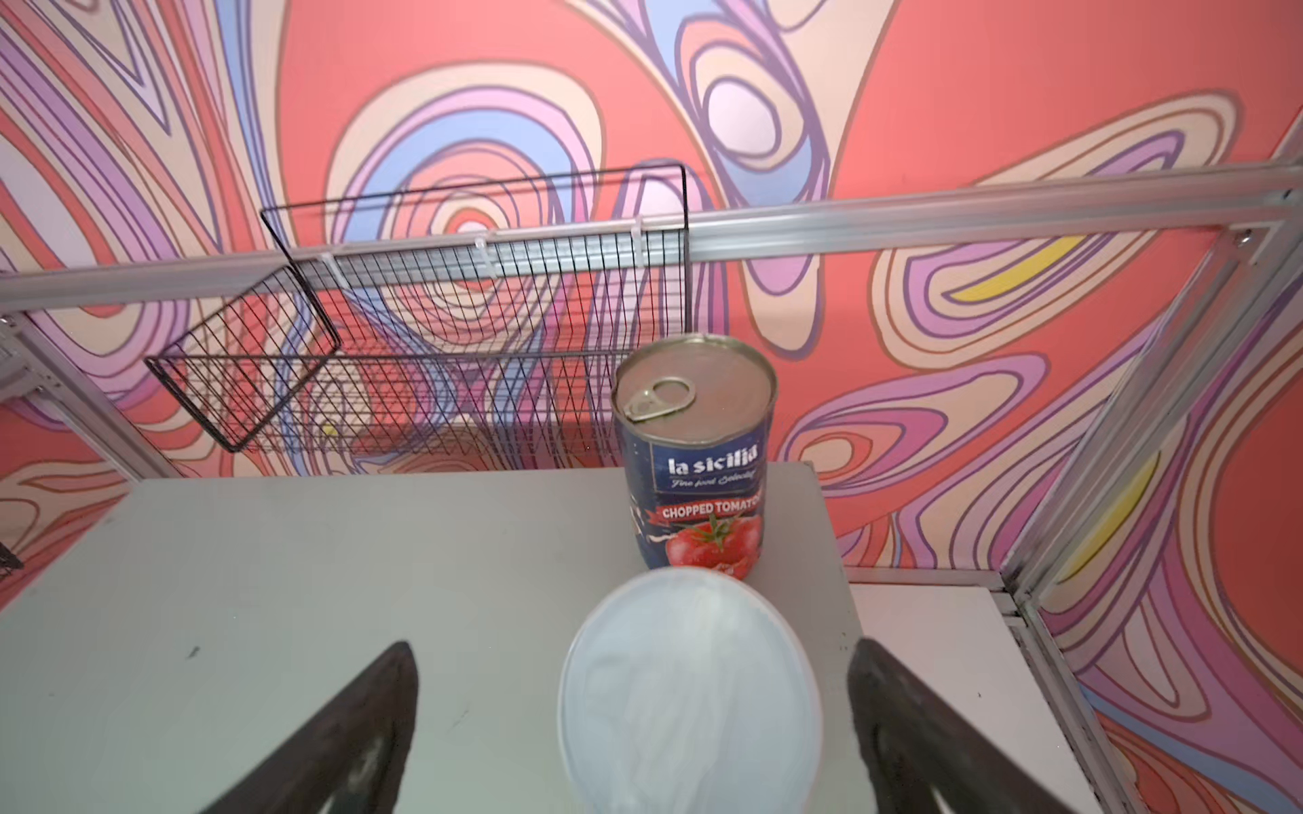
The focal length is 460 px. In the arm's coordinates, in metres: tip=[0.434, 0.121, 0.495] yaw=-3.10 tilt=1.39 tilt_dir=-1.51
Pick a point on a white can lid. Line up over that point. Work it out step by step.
White can lid: at (689, 713)
Where the gripper would land: (642, 757)
Offset right in the picture ≈ 0.013 m
Offset up in the picture ≈ 0.009 m
Picture right, in the arm's axes = (cos(yaw), sin(yaw)) = (cos(-3.10), sin(-3.10)) = (-0.999, -0.042)
Picture up, in the arm's axes = (-sin(yaw), cos(yaw)) = (0.042, -0.999)
Move = offset right × picture right + offset up × picture up = 0.013 × (-0.999, -0.042) + 0.009 × (0.042, -0.999) = (-0.013, -0.010) m
Target = tip + move = (0.434, 0.121) + (-0.013, -0.010) = (0.421, 0.111) m
Length of the move = √((-0.013)² + (-0.010)²) = 0.016 m
Lined up already (within 0.02 m)? 0.016 < 0.02, so yes
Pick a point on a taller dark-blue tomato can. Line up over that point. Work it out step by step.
Taller dark-blue tomato can: at (694, 391)
Where the gripper would land: (642, 757)
Offset right in the picture ≈ 0.030 m
Offset up in the picture ≈ 0.117 m
Picture right, in the arm's axes = (cos(yaw), sin(yaw)) = (cos(-3.10), sin(-3.10)) = (-0.999, -0.042)
Picture up, in the arm's axes = (-sin(yaw), cos(yaw)) = (0.042, -0.999)
Move = offset right × picture right + offset up × picture up = 0.030 × (-0.999, -0.042) + 0.117 × (0.042, -0.999) = (-0.025, -0.118) m
Target = tip + move = (0.434, 0.121) + (-0.025, -0.118) = (0.409, 0.003) m
Length of the move = √((-0.025)² + (-0.118)²) = 0.121 m
Lined up already (within 0.02 m)? 0.121 ≥ 0.02, so no
